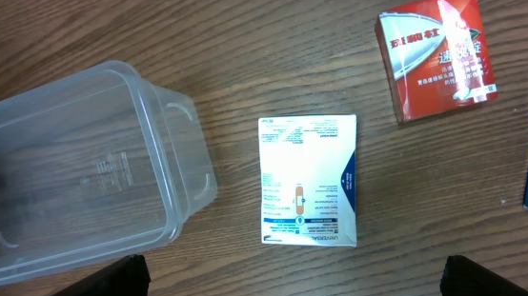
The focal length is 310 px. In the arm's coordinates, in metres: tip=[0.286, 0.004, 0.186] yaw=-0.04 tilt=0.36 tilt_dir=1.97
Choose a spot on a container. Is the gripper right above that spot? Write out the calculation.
Container: pixel (101, 176)
Spot straight below the gripper: (323, 182)
Error right in the image ≈ -0.241 m
Error up in the image ≈ -0.009 m
Image right, in the arm's axes = (cos(yaw), sin(yaw)) = (cos(-0.04), sin(-0.04)) = (0.999, -0.040)
Image up, in the arm's axes = (-sin(yaw), cos(yaw)) = (0.040, 0.999)
Move = error right × image right + error up × image up = -0.241 × (0.999, -0.040) + (-0.009) × (0.040, 0.999) = (-0.241, 0.001) m
New position = tip + move = (0.286, 0.004) + (-0.241, 0.001) = (0.045, 0.005) m
Length of the move = √((-0.241)² + 0.001²) = 0.241 m
Lined up (within 0.02 m)? 0.241 ≥ 0.02, so no
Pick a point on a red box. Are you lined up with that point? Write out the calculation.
Red box: pixel (430, 30)
Spot straight below the gripper: (323, 182)
Error right in the image ≈ 0.078 m
Error up in the image ≈ 0.119 m
Image right, in the arm's axes = (cos(yaw), sin(yaw)) = (cos(-0.04), sin(-0.04)) = (0.999, -0.040)
Image up, in the arm's axes = (-sin(yaw), cos(yaw)) = (0.040, 0.999)
Move = error right × image right + error up × image up = 0.078 × (0.999, -0.040) + 0.119 × (0.040, 0.999) = (0.083, 0.116) m
New position = tip + move = (0.286, 0.004) + (0.083, 0.116) = (0.369, 0.120) m
Length of the move = √(0.083² + 0.116²) = 0.143 m
Lined up (within 0.02 m)? 0.143 ≥ 0.02, so no
